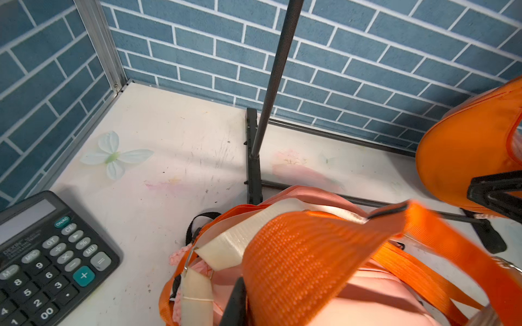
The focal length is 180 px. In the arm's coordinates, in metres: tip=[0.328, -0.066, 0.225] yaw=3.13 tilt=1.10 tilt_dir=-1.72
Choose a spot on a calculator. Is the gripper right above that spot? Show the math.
Calculator: at (58, 259)
Where the gripper would land: (218, 299)
Error right in the image: about -0.209 m
Error up in the image: about 0.039 m
Image right, in the arm's axes = (cos(yaw), sin(yaw)) = (cos(3.13), sin(3.13)) = (-1.000, 0.012)
Image up, in the arm's axes = (-sin(yaw), cos(yaw)) = (-0.012, -1.000)
Move = error right * image right + error up * image up = -0.209 * (-1.000, 0.012) + 0.039 * (-0.012, -1.000) = (0.209, -0.042) m
New position = tip + move = (0.328, -0.066) + (0.209, -0.042) = (0.537, -0.108) m
Length of the move = sqrt(0.209^2 + (-0.042)^2) = 0.213 m
Lined up (within 0.02 m)? 0.213 >= 0.02, so no
